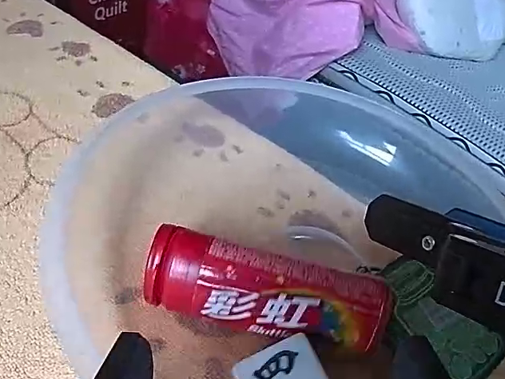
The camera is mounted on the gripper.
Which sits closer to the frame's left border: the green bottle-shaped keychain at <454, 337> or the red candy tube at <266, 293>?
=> The red candy tube
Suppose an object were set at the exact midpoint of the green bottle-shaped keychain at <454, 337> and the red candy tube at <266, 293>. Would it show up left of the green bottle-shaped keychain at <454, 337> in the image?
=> Yes
